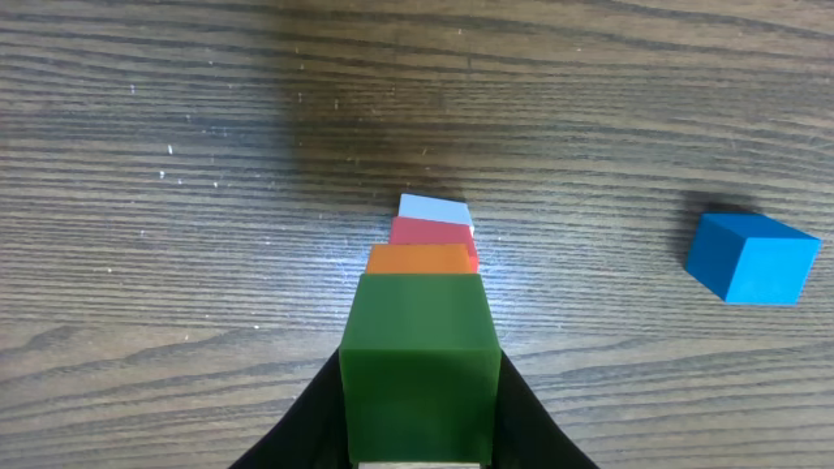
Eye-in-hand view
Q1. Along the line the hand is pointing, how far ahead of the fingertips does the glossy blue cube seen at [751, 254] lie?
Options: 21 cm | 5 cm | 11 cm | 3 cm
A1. 5 cm

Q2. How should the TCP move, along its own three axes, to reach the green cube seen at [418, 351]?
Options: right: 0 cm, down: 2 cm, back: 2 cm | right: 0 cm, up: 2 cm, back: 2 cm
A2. right: 0 cm, up: 2 cm, back: 2 cm

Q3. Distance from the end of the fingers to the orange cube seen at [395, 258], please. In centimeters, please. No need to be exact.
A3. 3 cm

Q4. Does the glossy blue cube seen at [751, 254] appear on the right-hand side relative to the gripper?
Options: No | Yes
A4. Yes

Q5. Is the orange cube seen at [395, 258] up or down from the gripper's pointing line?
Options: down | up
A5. up

